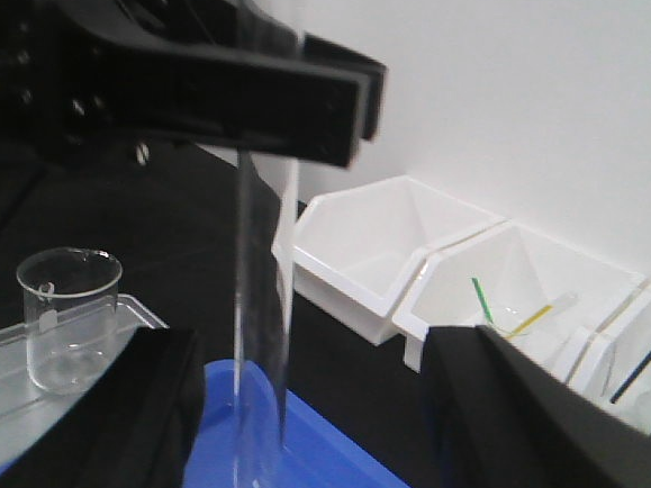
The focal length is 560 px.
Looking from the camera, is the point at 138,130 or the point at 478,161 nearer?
the point at 138,130

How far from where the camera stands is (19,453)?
15.87 inches

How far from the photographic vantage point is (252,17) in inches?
5.15

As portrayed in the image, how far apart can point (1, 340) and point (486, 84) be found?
1.916ft

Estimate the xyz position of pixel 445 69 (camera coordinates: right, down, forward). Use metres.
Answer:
(0.153, -0.222, 0.706)

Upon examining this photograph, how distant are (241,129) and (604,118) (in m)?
0.585

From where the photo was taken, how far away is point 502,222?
0.686 m

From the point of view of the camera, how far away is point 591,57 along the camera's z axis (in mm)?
595

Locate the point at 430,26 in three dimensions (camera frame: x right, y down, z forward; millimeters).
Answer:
(134, -278, 707)

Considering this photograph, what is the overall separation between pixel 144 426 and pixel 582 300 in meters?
0.646

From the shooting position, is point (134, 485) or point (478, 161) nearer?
point (134, 485)

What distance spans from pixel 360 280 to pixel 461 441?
2.058ft

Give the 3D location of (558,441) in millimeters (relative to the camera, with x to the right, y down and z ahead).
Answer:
(31, 26, 77)

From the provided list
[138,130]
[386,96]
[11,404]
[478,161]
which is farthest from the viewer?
[386,96]

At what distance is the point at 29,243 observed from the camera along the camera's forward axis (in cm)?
66.1

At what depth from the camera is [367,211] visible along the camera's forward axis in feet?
2.368

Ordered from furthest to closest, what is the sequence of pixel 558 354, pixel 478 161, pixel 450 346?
1. pixel 478 161
2. pixel 558 354
3. pixel 450 346

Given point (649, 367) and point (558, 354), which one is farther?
point (649, 367)

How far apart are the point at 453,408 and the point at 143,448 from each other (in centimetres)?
4.9

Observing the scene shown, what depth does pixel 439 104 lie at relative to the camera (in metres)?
0.723

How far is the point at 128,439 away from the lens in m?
0.081

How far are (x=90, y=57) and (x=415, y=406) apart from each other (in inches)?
18.33

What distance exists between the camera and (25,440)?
413 millimetres
